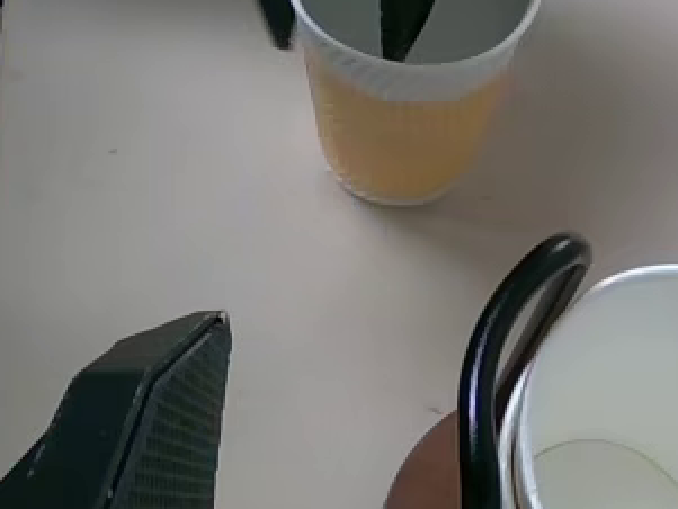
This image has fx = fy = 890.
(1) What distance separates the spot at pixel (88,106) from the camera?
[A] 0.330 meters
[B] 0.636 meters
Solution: [A] 0.330 meters
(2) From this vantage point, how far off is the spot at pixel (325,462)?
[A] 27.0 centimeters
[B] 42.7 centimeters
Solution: [A] 27.0 centimeters
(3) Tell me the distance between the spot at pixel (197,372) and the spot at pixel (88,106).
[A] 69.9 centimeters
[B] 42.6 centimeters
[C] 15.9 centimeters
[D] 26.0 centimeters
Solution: [D] 26.0 centimeters
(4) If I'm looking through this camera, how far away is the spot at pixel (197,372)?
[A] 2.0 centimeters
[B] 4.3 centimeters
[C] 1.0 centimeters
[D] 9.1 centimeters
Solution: [D] 9.1 centimeters
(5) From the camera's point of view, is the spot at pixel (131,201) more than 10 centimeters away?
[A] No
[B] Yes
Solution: [B] Yes
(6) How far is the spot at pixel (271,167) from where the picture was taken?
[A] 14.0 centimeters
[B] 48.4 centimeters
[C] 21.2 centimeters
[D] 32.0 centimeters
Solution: [D] 32.0 centimeters
